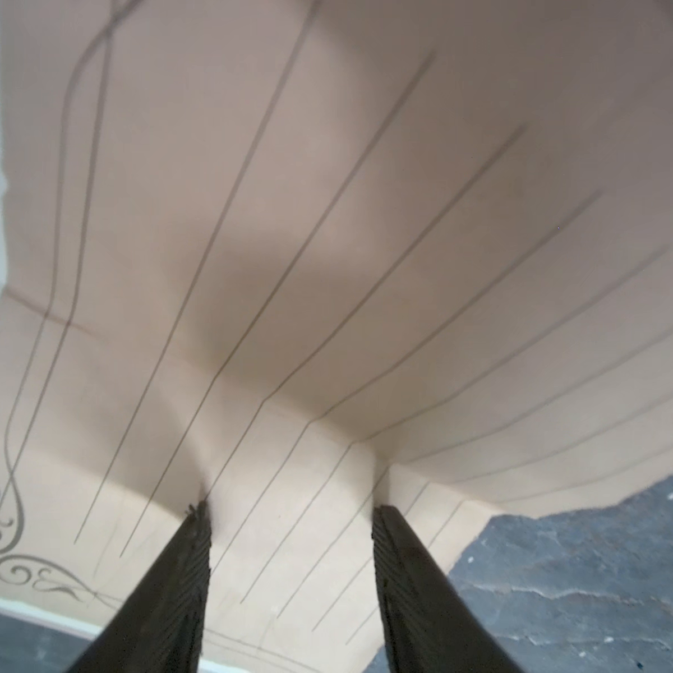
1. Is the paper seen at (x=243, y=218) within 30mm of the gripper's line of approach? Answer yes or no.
no
